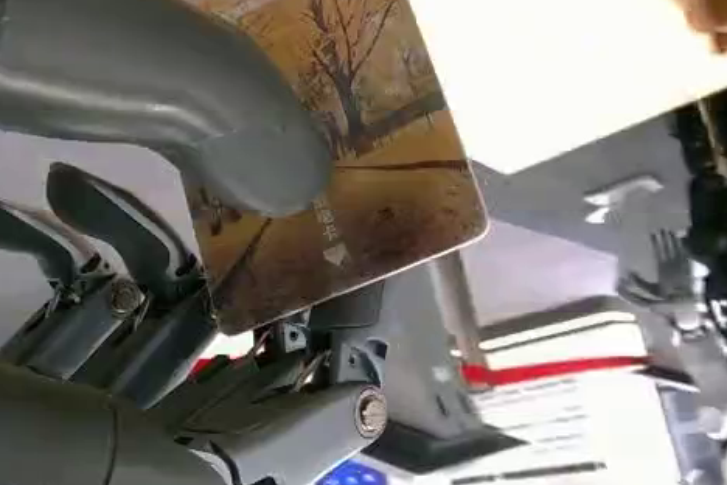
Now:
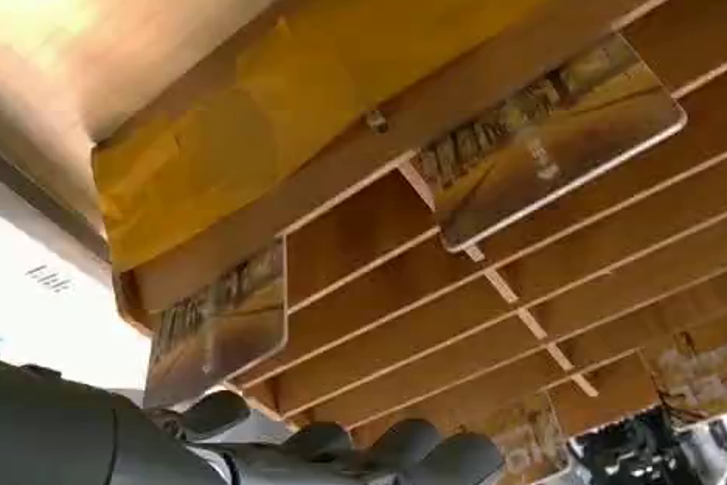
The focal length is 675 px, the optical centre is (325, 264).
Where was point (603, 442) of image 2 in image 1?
out of view
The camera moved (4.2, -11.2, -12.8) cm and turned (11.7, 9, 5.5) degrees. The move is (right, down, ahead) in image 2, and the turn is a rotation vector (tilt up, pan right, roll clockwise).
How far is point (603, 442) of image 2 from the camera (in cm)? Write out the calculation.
Same point in image 1: out of view, so can't triangulate
Depth: about 193.3 cm
